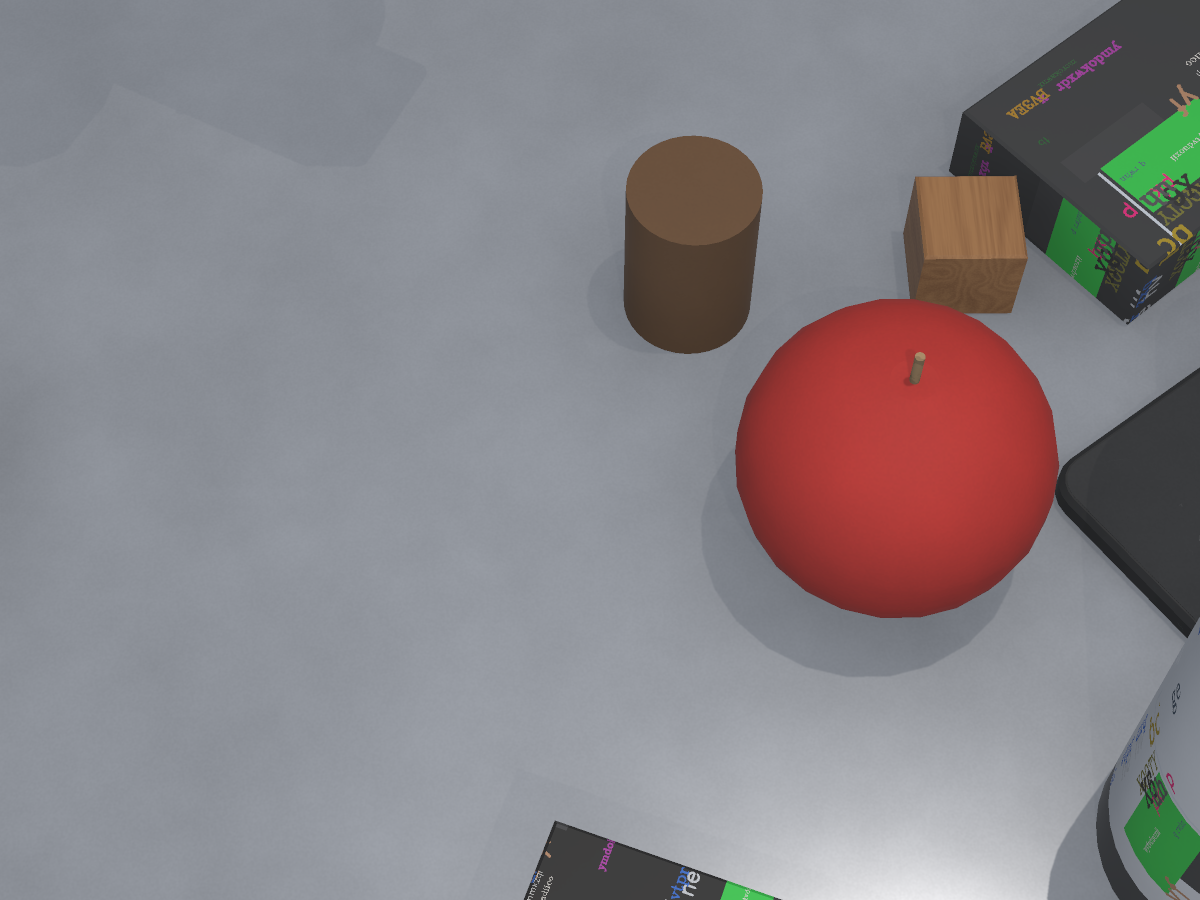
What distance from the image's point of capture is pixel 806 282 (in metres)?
0.600

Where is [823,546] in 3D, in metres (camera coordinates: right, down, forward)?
(0.054, 0.023, 0.501)

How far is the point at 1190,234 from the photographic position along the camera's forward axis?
1.882 ft

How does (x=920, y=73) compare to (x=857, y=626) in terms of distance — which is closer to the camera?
(x=857, y=626)

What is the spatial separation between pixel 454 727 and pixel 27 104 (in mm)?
244

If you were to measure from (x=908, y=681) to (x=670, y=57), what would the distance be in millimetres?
217

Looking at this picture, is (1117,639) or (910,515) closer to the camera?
(910,515)

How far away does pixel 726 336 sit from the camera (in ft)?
1.923

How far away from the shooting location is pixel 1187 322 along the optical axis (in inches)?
23.36

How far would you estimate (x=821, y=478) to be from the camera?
19.49 inches

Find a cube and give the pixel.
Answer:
(965, 242)

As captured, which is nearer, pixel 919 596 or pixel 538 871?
pixel 538 871

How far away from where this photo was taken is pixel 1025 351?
588 millimetres

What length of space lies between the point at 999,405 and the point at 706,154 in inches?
4.45

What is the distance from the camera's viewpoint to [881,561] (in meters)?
0.496

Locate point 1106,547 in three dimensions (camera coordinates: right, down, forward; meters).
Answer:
(0.134, 0.026, 0.551)

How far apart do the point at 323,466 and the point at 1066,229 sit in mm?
218

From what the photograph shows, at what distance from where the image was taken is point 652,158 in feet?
1.828
